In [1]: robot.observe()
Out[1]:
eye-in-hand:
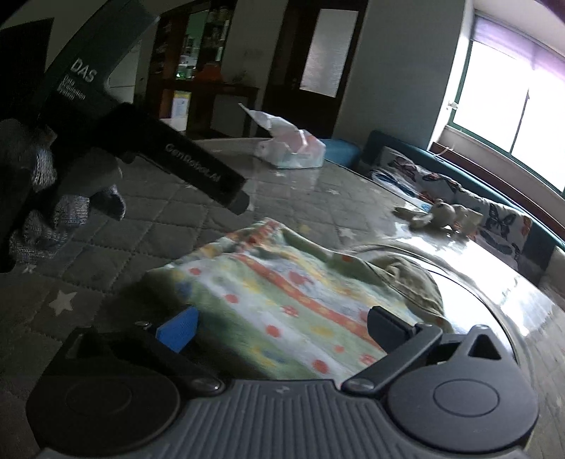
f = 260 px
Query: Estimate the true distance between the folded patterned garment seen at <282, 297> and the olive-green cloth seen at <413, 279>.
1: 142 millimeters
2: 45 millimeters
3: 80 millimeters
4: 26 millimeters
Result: 1
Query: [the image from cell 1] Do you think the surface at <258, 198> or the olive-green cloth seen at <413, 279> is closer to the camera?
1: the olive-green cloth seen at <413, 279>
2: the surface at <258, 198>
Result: 1
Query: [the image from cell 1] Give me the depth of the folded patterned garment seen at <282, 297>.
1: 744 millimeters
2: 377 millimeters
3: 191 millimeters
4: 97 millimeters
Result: 3
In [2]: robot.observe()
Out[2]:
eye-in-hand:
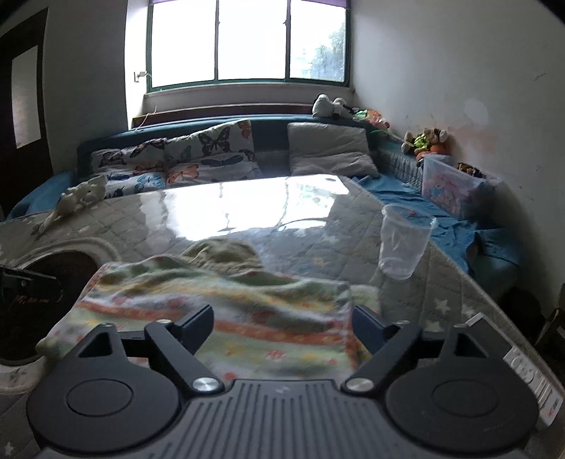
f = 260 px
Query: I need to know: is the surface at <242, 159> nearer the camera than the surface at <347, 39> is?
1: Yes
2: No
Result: 1
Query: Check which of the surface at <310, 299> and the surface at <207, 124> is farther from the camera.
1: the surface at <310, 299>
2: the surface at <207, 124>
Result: 2
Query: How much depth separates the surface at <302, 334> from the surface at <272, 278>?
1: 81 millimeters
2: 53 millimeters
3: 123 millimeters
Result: 2
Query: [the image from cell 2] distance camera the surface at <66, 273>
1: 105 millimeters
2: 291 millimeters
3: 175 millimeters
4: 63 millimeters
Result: 2
